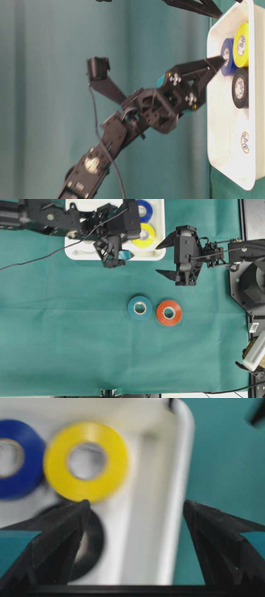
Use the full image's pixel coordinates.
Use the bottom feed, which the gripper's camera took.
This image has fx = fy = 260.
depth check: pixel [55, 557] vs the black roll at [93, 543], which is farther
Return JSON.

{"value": "black roll at [93, 543]"}

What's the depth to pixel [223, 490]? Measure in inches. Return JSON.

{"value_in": 9.3}

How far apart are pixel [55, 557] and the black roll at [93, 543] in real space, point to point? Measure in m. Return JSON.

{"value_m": 0.080}

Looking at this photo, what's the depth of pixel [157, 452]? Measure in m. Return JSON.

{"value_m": 0.240}

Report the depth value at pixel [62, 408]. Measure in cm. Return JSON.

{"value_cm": 22.4}

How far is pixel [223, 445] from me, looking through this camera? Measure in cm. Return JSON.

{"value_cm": 24.2}

